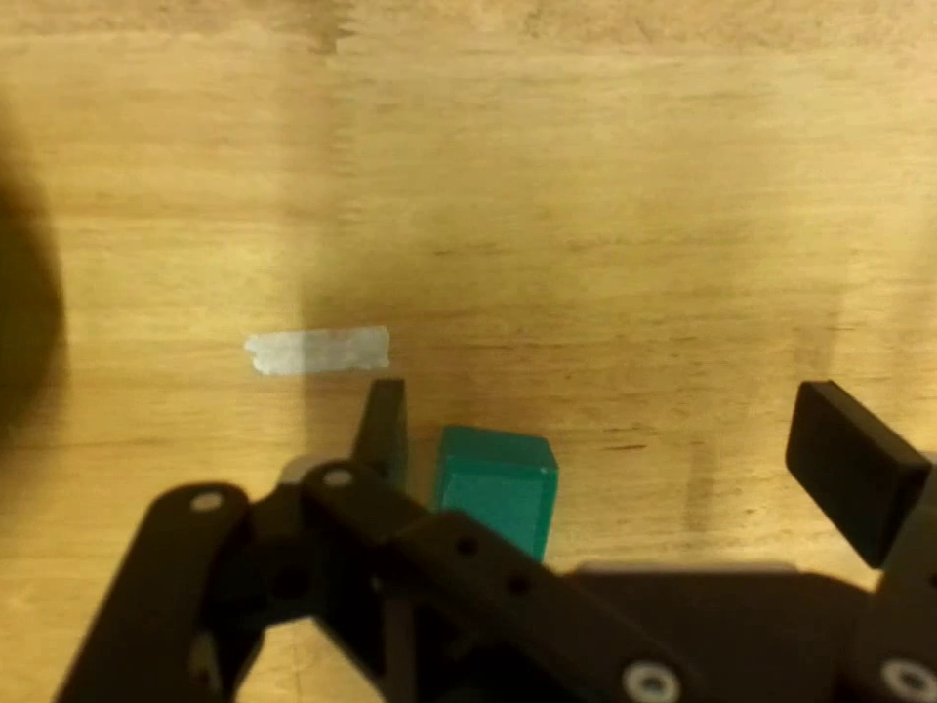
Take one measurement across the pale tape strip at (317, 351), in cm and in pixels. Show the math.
Physical span ~ 4.1 cm
Endpoints: (249, 355), (389, 348)
Apparent span = sqrt((389 - 249)**2 + (355 - 348)**2) = 140 px
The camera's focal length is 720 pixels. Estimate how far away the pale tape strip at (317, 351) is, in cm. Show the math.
Depth = focal length * physical span / apparent span = 720 * 4.1 / 140 = 21.1 cm
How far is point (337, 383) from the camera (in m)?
0.21
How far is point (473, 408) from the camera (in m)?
0.22
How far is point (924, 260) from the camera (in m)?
0.21
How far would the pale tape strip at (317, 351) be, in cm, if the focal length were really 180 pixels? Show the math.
Depth = focal length * physical span / apparent span = 180 * 4.1 / 140 = 5.3 cm
